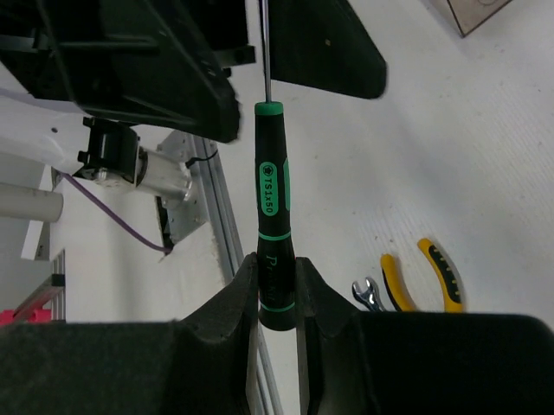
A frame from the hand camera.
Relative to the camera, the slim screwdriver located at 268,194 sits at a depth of 12.5 cm.
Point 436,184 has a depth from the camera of 30.7 cm.
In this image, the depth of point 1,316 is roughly 85.4 cm.
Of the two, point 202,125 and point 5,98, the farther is point 5,98.
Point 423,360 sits 3.2 cm from the camera.
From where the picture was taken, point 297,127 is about 42.5 cm away.
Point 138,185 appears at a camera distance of 48.4 cm.
